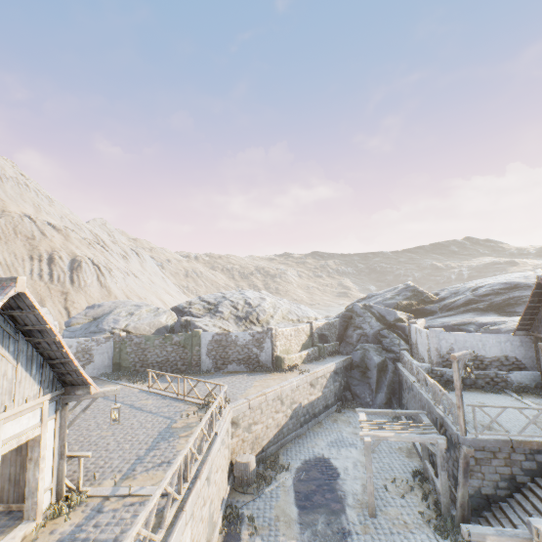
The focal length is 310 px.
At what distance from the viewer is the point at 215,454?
12.0m

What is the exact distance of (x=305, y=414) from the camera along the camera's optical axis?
2143 centimetres

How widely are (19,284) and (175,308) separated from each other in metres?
28.0

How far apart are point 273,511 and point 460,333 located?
13885 millimetres

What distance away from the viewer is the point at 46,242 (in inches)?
2155

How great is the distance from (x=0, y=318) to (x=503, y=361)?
22.4 meters

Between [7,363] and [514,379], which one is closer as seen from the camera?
[7,363]

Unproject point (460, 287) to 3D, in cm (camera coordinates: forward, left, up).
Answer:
(3524, -2132, -188)

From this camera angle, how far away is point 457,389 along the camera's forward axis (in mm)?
12212

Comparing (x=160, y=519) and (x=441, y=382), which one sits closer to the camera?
(x=160, y=519)

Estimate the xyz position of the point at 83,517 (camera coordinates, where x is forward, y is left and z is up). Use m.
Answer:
(8.41, 4.86, -6.38)

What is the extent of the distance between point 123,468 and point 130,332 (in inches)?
697

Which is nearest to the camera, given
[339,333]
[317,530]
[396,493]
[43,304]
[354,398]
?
[317,530]

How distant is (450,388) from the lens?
58.3 feet

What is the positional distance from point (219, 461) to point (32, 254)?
175ft

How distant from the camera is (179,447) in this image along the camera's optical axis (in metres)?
12.1

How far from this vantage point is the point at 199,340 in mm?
24746

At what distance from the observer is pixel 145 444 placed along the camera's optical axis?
491 inches

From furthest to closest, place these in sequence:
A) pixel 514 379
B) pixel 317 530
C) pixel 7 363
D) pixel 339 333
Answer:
pixel 339 333, pixel 514 379, pixel 317 530, pixel 7 363

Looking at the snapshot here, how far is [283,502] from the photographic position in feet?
45.8

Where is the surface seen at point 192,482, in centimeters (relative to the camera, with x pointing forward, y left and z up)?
(975, 236, -641)

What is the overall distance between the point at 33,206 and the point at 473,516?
85191 millimetres

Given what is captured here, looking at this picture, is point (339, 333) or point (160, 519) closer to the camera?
point (160, 519)
